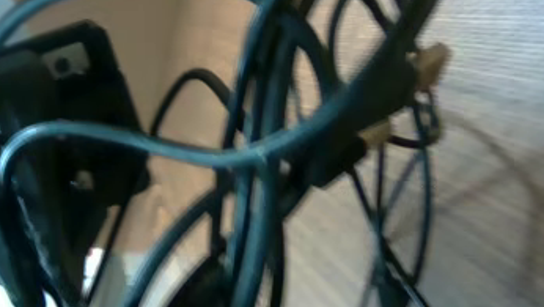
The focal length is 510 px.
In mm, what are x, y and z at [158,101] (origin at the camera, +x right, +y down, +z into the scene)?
(-208, -94, 922)

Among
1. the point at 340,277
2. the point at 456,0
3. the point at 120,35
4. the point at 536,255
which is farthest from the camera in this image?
the point at 120,35

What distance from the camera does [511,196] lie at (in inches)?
8.05

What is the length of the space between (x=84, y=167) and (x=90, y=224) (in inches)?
0.87

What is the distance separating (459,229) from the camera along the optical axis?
0.225 metres

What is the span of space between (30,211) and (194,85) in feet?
1.903

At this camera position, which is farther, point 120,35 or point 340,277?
point 120,35

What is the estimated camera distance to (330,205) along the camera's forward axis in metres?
0.326

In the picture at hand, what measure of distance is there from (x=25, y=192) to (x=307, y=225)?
239mm

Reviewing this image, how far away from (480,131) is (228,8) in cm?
43.6

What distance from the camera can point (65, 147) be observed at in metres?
0.174

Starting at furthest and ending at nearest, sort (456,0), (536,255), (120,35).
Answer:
(120,35), (456,0), (536,255)

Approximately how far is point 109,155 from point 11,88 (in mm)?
47

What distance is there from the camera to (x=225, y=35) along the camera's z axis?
1.965 ft

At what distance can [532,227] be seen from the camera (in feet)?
0.635

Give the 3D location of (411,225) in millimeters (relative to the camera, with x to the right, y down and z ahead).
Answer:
(69, 36, 254)

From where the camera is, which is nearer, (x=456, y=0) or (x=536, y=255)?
(x=536, y=255)

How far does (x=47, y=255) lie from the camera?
4.98 inches

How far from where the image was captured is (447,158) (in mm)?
240

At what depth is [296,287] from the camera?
348 millimetres

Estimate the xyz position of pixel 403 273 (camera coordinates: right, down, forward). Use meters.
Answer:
(0.063, 0.058, 0.247)

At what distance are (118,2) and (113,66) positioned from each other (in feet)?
2.367

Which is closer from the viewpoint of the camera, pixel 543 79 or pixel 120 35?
pixel 543 79
